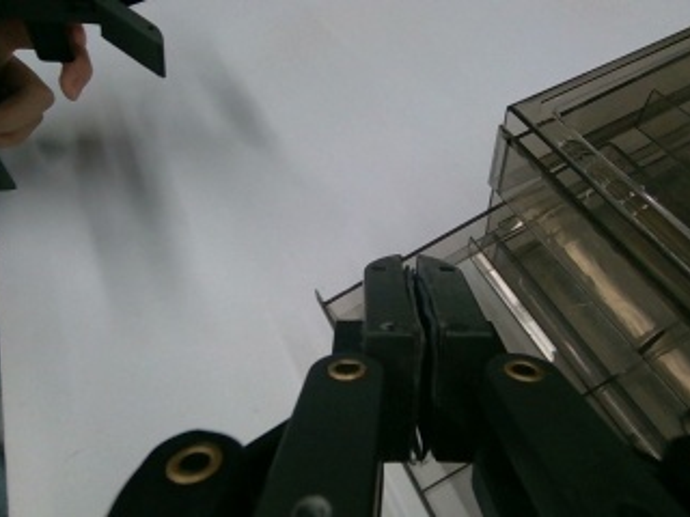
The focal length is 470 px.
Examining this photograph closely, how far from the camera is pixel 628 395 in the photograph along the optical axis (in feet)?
0.549

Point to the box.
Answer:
(680, 160)

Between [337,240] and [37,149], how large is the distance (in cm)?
24.7

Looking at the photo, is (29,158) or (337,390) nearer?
(337,390)

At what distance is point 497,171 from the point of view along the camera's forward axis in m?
0.171

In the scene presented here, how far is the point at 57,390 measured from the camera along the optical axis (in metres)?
0.246

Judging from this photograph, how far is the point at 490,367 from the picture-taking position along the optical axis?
0.069 meters

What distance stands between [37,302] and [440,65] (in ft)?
0.988

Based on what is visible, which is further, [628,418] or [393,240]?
[393,240]

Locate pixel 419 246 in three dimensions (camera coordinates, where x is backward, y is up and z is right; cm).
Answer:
(-25.6, 0.7, 4.1)

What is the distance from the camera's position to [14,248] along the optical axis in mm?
302

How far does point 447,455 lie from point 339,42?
1.157ft

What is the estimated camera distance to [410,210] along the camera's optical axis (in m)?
0.270

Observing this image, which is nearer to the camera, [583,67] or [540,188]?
[540,188]

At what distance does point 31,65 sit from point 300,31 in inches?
9.16

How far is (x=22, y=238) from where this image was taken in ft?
1.003

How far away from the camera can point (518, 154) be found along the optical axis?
0.496ft

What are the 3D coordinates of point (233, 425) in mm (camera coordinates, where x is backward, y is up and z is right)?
(-221, -78, -52)
